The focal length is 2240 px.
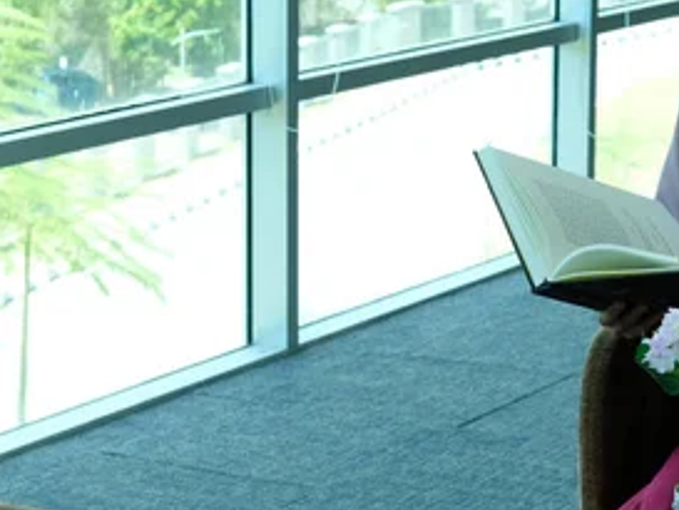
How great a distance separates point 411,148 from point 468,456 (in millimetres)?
1684

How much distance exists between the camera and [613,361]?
9.46 ft

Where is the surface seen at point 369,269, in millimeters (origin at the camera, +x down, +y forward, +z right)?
(40, 6045, 81)

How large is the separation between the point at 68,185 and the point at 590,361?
2.29m

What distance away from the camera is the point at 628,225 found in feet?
8.45

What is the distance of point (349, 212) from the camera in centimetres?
593

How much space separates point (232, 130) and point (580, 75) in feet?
5.90

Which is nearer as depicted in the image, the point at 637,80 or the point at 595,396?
the point at 595,396

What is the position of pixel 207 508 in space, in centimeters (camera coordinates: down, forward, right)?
(49, 433, -25)

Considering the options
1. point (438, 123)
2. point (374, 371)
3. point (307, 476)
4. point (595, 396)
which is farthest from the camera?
point (438, 123)

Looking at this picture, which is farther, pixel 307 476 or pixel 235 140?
pixel 235 140

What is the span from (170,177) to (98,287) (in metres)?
0.35

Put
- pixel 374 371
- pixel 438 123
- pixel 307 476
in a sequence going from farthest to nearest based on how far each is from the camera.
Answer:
pixel 438 123
pixel 374 371
pixel 307 476

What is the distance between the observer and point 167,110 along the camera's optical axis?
5165 mm

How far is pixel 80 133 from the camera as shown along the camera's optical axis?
4.89m

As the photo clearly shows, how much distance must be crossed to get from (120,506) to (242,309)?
1.26 meters

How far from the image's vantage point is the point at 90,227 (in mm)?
5054

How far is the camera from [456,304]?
240 inches

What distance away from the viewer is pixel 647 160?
295 inches

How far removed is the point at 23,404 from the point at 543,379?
124 cm

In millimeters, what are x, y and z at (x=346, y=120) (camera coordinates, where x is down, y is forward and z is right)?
(-351, 5850, 20)

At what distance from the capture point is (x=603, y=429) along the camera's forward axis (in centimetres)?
290
